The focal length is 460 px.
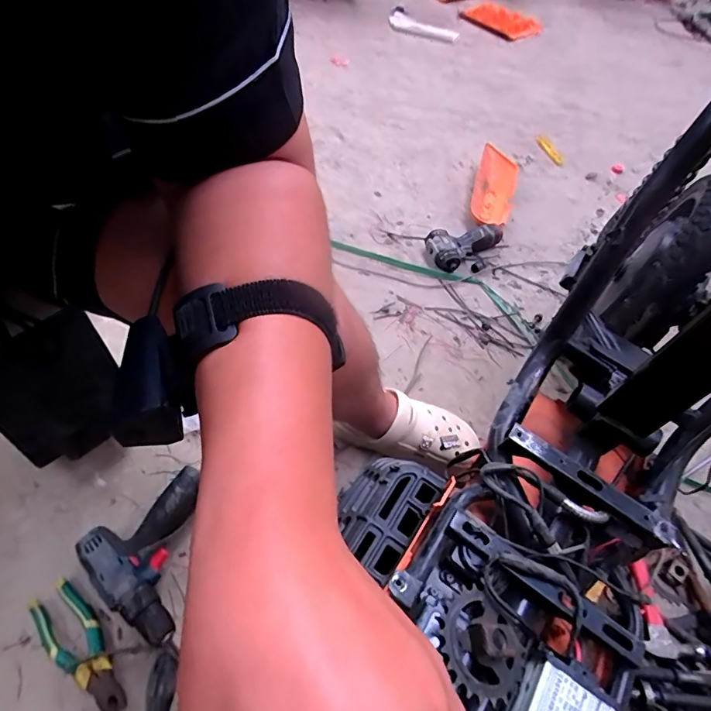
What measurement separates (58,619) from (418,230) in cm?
103.0

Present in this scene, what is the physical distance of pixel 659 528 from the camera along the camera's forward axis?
48.2 cm

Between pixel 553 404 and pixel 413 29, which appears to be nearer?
pixel 553 404

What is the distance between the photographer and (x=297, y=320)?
0.751ft

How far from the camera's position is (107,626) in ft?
2.03

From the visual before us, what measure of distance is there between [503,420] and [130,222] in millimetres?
450

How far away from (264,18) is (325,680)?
0.28 metres

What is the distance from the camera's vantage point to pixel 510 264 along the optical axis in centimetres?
115.6

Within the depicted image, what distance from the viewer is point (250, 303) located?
0.732 feet

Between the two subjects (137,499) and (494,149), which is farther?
(494,149)

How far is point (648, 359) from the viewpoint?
0.59m

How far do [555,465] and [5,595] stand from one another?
0.73 metres

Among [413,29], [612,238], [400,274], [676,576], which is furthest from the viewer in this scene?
[413,29]

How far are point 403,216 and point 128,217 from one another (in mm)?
999

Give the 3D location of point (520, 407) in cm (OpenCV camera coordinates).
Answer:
(20.7, 6.6, 58.1)

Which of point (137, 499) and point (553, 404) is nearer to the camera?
point (553, 404)

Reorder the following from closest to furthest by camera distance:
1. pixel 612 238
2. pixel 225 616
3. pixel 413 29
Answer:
pixel 225 616, pixel 612 238, pixel 413 29

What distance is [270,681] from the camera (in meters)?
0.13

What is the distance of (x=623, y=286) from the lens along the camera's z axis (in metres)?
0.77

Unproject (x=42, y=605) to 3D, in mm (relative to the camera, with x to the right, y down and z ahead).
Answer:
(-422, 336, 623)

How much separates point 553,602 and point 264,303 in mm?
407

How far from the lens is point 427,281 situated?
1075mm

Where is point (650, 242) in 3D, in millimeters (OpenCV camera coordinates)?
(503, -192, 788)
